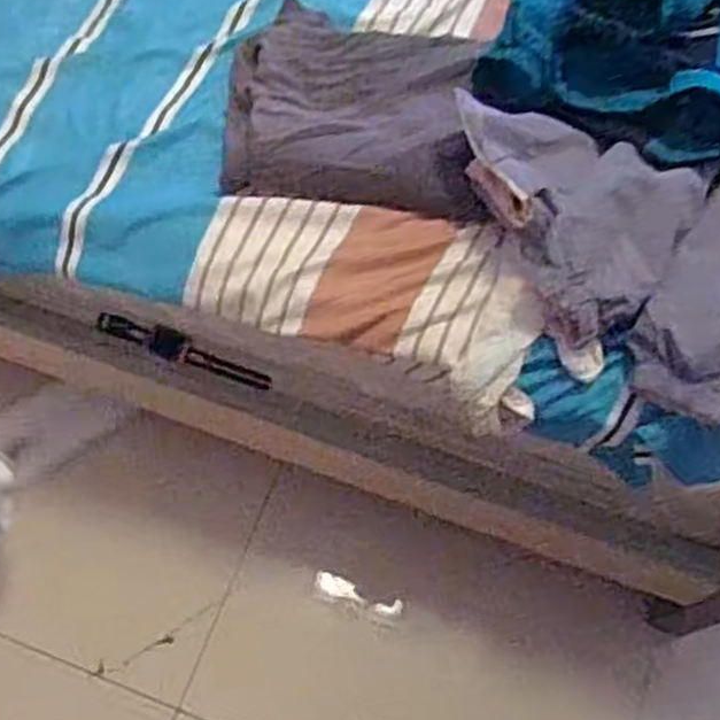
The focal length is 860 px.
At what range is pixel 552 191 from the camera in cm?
81.6

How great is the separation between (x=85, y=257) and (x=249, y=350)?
0.804ft

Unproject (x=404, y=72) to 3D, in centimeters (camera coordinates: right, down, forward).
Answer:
(4.1, -29.0, 96.2)

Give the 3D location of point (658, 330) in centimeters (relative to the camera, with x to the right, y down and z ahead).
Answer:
(26.2, -2.0, 81.8)

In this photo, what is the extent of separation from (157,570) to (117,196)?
564 mm

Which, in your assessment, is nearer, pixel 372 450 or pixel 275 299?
pixel 275 299

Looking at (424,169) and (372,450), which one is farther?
(372,450)

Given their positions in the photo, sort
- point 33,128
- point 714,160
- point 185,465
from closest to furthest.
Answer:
point 714,160 → point 33,128 → point 185,465

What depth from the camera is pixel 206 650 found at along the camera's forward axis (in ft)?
3.877

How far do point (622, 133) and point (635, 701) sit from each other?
775mm

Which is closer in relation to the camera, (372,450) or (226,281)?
(226,281)

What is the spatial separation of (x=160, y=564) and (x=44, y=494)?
20.8 cm

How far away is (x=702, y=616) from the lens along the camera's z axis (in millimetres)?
1136

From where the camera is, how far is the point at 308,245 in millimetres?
871

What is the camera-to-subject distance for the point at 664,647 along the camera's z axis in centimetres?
118.8

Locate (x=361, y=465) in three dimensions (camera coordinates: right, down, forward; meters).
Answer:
(-0.001, 0.146, 1.155)

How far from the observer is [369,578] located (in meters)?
1.302

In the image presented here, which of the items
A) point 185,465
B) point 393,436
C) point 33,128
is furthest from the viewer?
point 185,465

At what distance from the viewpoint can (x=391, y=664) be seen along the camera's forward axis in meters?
1.260

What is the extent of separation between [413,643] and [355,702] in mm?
126

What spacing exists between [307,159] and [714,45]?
380mm

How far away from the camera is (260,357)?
41.56 inches

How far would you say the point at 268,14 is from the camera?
0.996 metres
